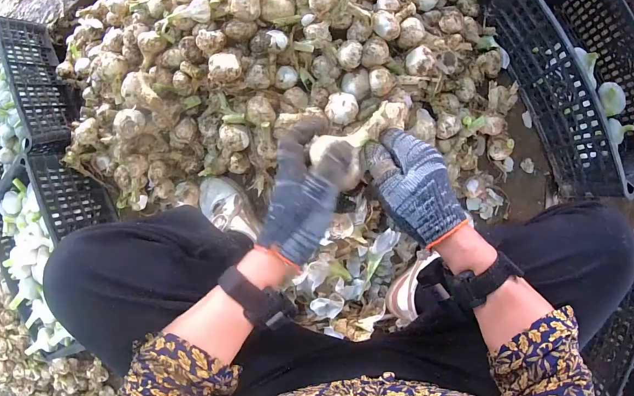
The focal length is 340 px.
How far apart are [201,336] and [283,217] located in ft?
0.426

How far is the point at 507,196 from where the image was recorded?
646mm

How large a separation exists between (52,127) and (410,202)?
81.4cm

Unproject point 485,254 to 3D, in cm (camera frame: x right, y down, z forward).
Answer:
(15.3, 4.7, 27.2)

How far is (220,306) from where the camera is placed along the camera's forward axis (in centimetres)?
27.7

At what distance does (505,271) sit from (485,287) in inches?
0.90

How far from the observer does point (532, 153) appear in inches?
24.97

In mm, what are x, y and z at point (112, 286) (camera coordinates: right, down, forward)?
(-184, 79, 256)

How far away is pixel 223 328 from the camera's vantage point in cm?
27.7

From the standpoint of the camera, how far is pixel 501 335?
0.853ft

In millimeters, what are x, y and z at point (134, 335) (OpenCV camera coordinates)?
(-171, 129, 266)

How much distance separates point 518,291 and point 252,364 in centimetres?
29.6

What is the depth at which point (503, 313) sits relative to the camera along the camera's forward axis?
0.259 meters

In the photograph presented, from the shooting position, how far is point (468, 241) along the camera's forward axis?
27.5 cm

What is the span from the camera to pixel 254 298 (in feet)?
0.941

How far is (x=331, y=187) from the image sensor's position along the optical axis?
0.288 m

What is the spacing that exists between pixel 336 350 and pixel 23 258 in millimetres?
692
